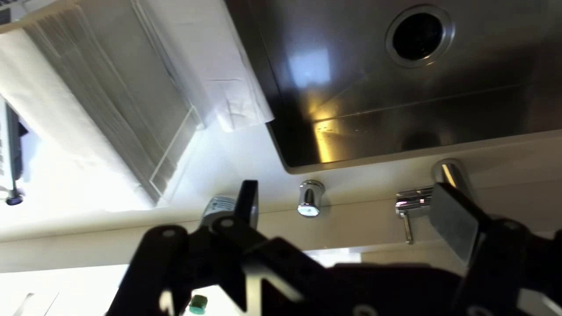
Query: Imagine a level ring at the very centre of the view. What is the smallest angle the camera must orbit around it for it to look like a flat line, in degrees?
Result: 48
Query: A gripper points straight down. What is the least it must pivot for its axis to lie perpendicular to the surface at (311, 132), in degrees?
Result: 90
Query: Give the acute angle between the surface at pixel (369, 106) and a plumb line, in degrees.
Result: 85
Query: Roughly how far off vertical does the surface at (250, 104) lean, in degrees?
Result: 87
